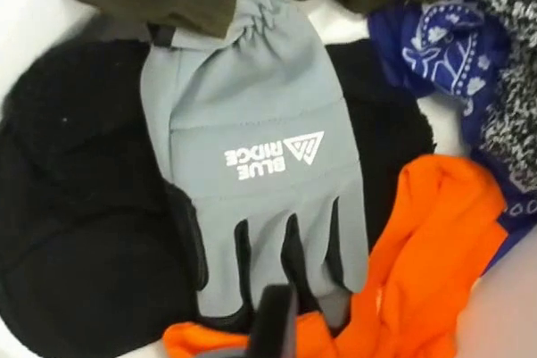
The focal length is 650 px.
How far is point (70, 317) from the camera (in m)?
0.338
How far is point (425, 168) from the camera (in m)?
0.360
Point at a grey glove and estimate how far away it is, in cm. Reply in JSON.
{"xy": [242, 95], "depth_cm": 32.0}
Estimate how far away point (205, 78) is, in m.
0.320
